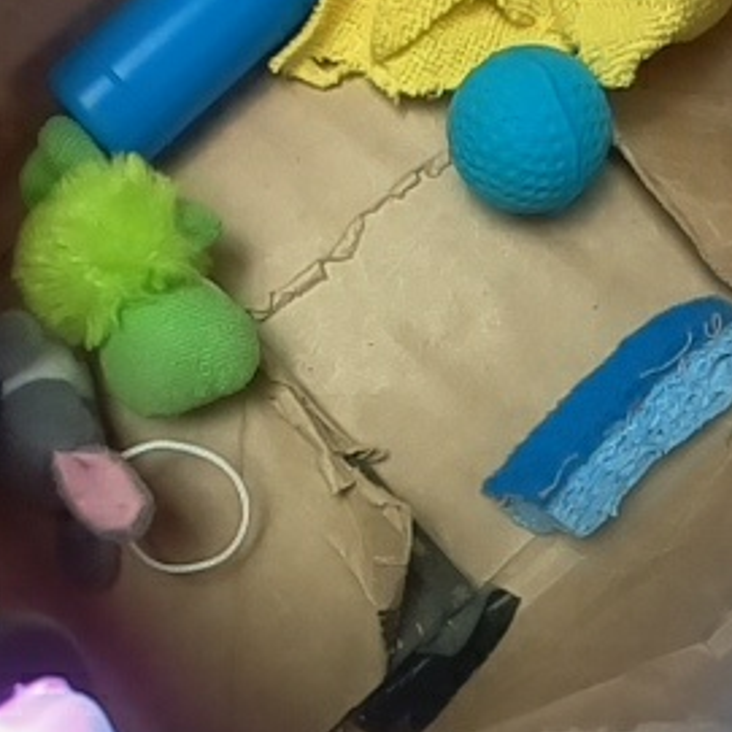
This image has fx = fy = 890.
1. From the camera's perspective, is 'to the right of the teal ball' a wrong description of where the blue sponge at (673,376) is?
no
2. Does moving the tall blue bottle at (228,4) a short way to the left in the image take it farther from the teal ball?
yes
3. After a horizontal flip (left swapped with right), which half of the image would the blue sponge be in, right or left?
left
